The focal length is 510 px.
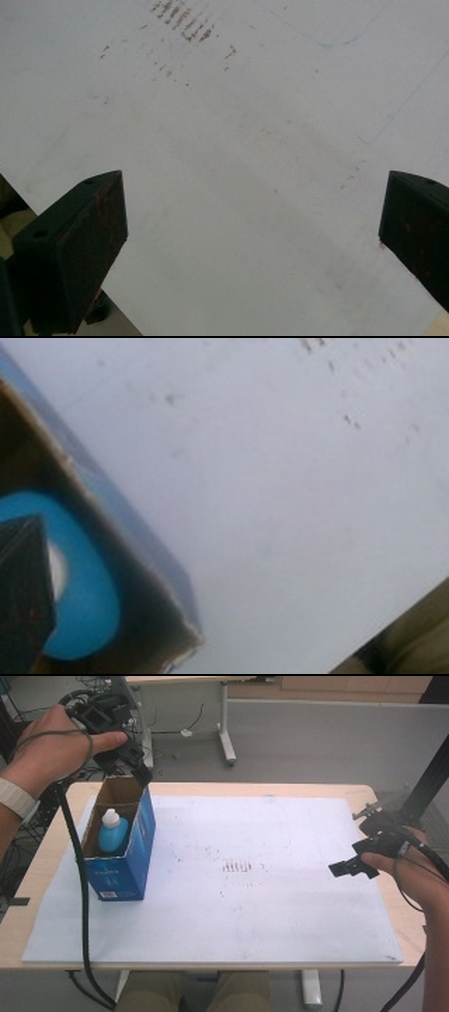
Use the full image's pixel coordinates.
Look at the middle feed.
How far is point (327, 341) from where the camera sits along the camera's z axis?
1.338 ft

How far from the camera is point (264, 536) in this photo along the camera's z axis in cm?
41.1

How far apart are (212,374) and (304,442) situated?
0.297ft

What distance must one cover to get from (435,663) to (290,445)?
0.336 meters

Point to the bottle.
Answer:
(90, 593)

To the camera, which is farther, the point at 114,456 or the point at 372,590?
the point at 372,590

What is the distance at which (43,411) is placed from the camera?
36.5cm

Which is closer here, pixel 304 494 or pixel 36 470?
pixel 36 470

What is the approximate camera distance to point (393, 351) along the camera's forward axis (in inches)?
16.44

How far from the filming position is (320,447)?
413 millimetres

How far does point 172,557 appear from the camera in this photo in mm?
399

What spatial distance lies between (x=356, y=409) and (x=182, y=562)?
187 mm

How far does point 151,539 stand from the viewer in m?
0.396

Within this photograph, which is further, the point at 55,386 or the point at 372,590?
the point at 372,590

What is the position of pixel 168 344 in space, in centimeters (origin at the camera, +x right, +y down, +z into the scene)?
(-4.3, -12.4, 38.9)

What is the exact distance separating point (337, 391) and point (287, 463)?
72 millimetres

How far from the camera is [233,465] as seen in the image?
40.3 centimetres

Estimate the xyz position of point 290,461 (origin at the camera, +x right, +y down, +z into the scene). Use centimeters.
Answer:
(5.2, -3.6, 41.0)
